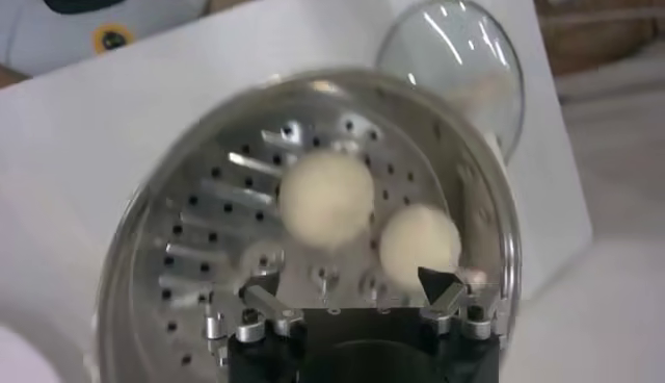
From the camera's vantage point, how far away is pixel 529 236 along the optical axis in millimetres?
606

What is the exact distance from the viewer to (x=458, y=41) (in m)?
0.520

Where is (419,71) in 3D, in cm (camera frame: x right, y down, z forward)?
(12.2, -18.2, 49.3)

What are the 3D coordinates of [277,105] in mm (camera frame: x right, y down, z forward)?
(-44, -70, 262)

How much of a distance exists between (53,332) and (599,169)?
1.153m

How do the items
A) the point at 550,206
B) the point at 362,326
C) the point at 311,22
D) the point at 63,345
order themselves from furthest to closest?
the point at 550,206
the point at 311,22
the point at 63,345
the point at 362,326

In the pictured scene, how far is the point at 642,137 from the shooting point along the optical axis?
958 mm

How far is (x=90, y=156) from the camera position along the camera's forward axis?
34.1 cm

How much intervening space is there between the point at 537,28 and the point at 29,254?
2.537ft

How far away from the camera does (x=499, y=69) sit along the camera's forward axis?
1.822 feet

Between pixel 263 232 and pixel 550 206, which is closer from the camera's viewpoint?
pixel 263 232

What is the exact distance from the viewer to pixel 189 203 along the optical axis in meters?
0.243

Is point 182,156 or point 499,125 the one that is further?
point 499,125

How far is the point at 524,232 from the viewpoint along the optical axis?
599 millimetres

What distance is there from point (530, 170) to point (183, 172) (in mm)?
576

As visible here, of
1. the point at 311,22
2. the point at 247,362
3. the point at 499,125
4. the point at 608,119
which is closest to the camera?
the point at 247,362

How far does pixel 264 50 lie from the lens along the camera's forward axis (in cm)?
40.6

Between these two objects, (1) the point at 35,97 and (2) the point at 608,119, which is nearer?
(1) the point at 35,97

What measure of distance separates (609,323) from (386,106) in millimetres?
524

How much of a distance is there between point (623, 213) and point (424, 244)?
691 millimetres

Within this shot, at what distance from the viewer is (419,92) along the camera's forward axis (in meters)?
0.229

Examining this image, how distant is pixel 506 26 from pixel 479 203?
0.417 m

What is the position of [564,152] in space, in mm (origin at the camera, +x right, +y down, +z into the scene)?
(429, -85, 634)
